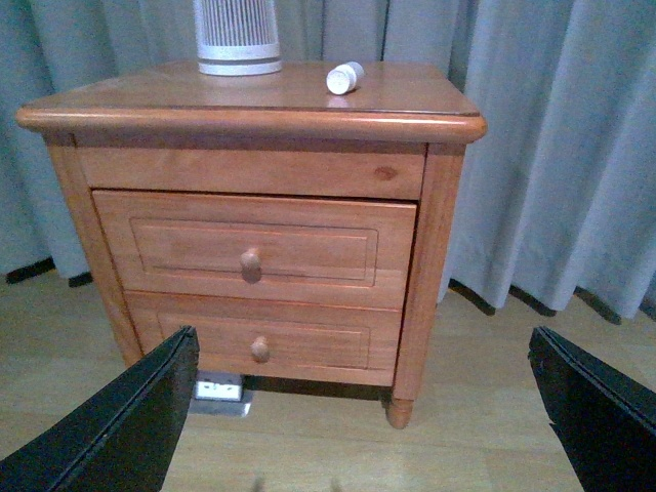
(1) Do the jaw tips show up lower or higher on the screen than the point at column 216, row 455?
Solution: The jaw tips are higher in the image.
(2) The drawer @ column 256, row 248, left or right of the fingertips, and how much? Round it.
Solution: I'd say 10 cm to the left.
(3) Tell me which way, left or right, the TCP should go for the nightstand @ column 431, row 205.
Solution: Going by the photo, right.
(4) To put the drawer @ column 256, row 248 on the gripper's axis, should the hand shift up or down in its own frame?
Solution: To aim directly at the drawer @ column 256, row 248, the end effector must shift, in its own frame, down.
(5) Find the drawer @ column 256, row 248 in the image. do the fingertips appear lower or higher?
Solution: The fingertips are lower in the image.
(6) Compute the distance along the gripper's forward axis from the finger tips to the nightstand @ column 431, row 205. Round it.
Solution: 33 cm forward.
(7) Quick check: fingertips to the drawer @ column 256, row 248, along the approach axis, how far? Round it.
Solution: About 35 cm.
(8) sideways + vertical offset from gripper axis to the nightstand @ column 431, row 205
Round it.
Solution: Shift 10 cm to the right and 11 cm down.
